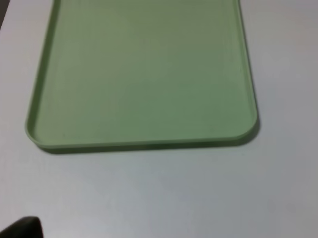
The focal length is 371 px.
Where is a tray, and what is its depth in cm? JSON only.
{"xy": [142, 145], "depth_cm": 42.4}
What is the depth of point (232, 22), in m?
0.526
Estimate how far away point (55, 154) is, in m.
0.422
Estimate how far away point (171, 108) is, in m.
0.449
